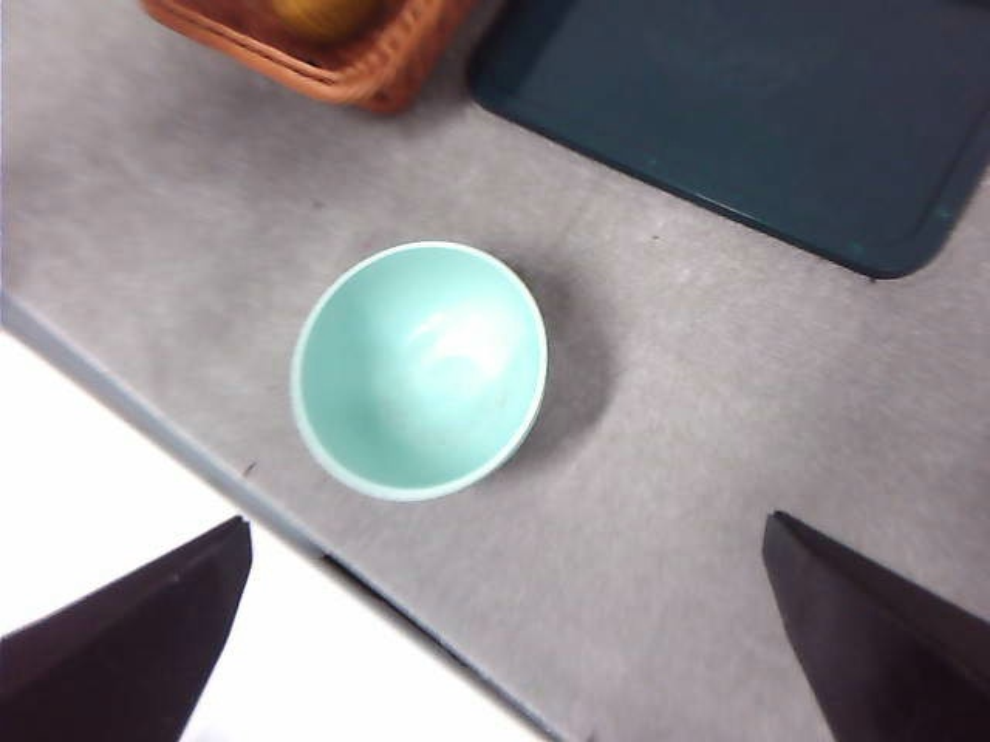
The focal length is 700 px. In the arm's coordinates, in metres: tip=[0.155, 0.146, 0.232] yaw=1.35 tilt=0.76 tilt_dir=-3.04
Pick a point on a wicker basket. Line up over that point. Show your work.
Wicker basket: pixel (376, 73)
Going straight down, the gripper lands at: (638, 585)
Error right in the picture ≈ -0.109 m
Error up in the picture ≈ 0.243 m
Picture right, in the arm's axes = (cos(yaw), sin(yaw)) = (cos(1.35), sin(1.35)) = (0.219, 0.976)
Picture up, in the arm's axes = (-sin(yaw), cos(yaw)) = (-0.976, 0.219)
Move = error right × picture right + error up × picture up = -0.109 × (0.219, 0.976) + 0.243 × (-0.976, 0.219) = (-0.261, -0.053) m
Target = tip + move = (0.155, 0.146) + (-0.261, -0.053) = (-0.106, 0.093) m
Distance to move = √((-0.261)² + (-0.053)²) = 0.266 m
Lined up before the move (within 0.02 m)? 0.266 ≥ 0.02, so no
